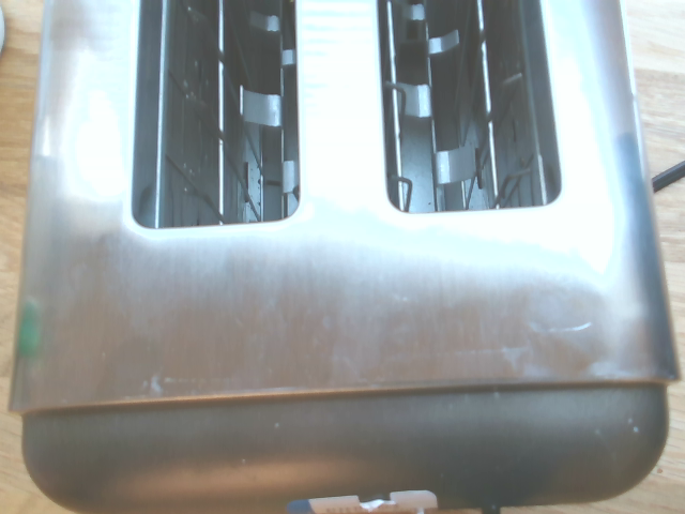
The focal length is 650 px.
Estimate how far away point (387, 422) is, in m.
0.119
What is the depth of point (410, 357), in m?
0.119
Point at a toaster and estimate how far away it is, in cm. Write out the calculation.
Pixel: (344, 272)
Opposite edges: (24, 256), (659, 256)
Span in pixels = 659 − 24 = 635 px
Physical span ≈ 12.5 cm
Distance from the camera = focal length × physical span / span in pixels = 650 × 12.5 / 635 = 12.8 cm
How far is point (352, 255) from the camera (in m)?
0.123
